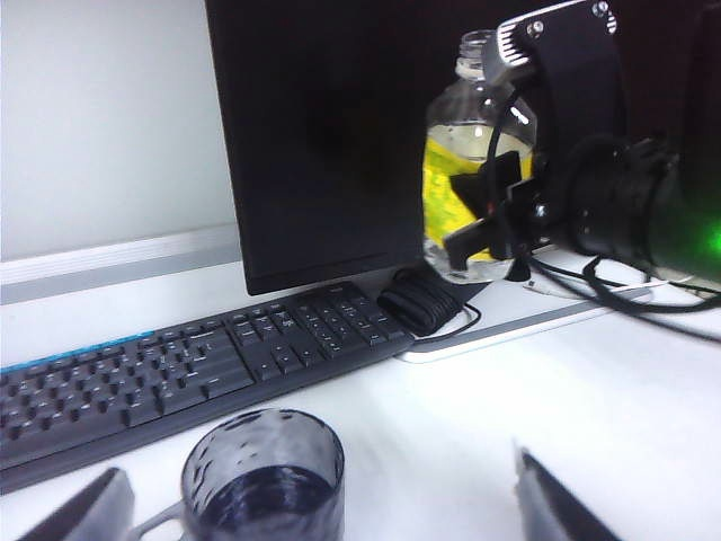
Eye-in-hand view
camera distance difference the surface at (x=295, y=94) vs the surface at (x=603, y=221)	128 mm
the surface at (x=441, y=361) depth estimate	477 mm
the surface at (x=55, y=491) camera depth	345 mm
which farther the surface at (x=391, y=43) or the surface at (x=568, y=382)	The surface at (x=568, y=382)
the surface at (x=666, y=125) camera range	550 mm
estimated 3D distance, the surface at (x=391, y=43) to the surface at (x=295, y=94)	84 mm
